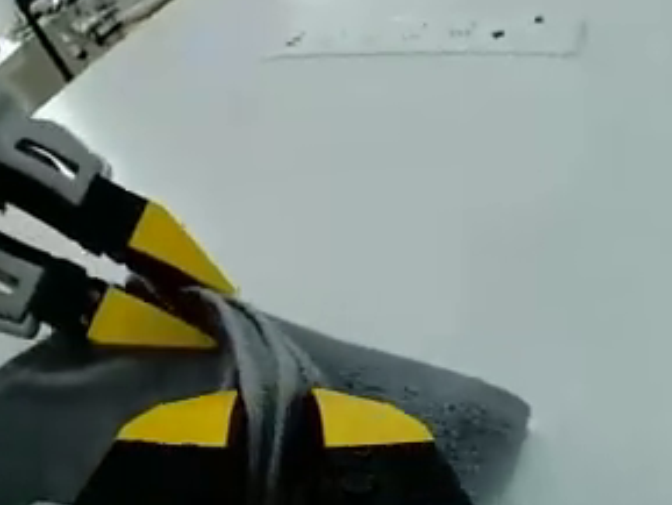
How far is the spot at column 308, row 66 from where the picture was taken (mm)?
about 384mm
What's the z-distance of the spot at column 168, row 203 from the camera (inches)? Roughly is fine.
about 13in
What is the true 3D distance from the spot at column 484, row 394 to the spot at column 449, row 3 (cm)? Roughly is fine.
about 33cm
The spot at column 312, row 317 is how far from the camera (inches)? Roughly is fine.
about 9in
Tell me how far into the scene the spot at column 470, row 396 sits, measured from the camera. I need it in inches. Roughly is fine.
about 6in
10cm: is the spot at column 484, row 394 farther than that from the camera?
yes
